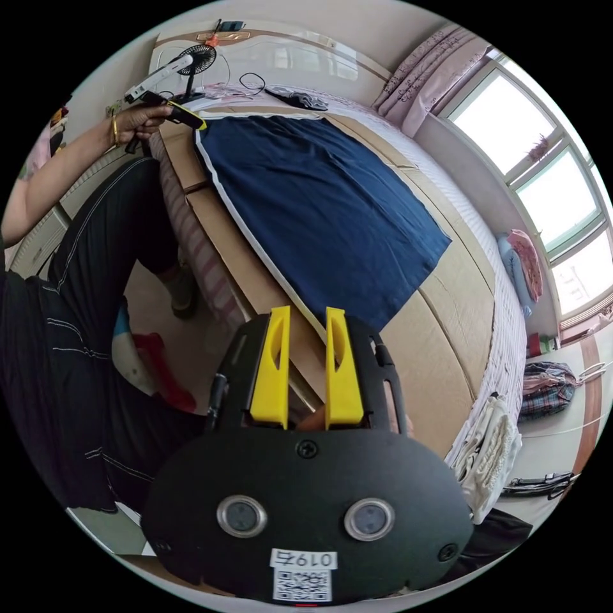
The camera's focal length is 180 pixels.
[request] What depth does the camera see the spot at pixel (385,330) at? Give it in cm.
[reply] 30.4 cm.
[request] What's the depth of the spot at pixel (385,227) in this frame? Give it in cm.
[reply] 38.7 cm.
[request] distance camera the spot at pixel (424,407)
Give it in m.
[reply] 0.286 m.
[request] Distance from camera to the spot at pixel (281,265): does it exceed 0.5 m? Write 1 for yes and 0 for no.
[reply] 0
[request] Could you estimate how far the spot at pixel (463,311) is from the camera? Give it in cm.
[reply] 42.1 cm.
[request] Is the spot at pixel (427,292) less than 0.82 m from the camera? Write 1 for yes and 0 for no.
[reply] 1
